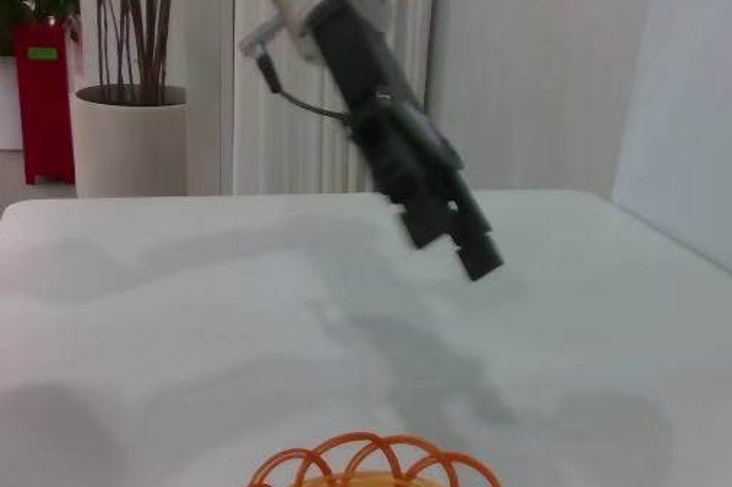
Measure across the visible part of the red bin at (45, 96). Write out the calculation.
True size ≈ 57.0 cm
Opposite edges: (38, 23), (48, 179)
Size in the image = √((48 - 38)² + (179 - 23)²) = 156 px
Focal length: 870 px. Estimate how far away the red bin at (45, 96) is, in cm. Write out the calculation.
Depth = focal length × true size / size in the image = 870 × 57.0 / 156 = 317.9 cm
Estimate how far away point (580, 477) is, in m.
0.472
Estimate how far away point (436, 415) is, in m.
0.522
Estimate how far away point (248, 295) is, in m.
0.674
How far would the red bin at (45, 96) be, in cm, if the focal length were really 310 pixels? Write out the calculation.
Depth = focal length × true size / size in the image = 310 × 57.0 / 156 = 113.3 cm
